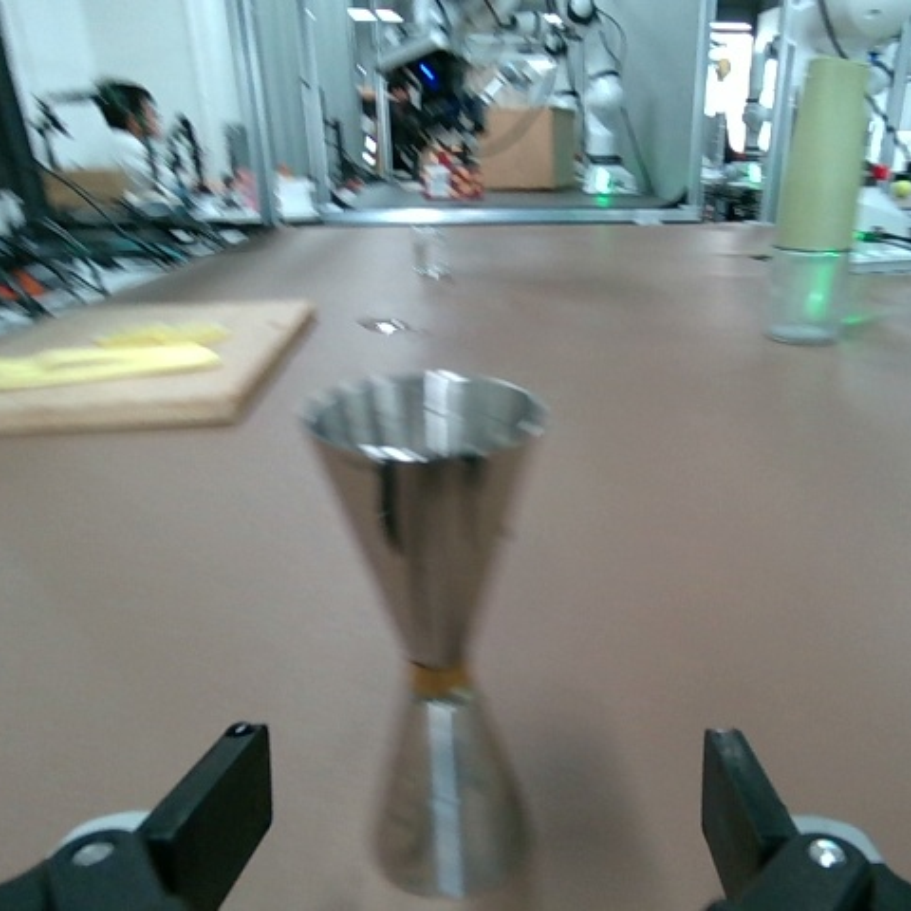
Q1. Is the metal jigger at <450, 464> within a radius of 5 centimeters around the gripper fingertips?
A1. no

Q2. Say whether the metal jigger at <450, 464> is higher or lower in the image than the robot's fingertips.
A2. higher

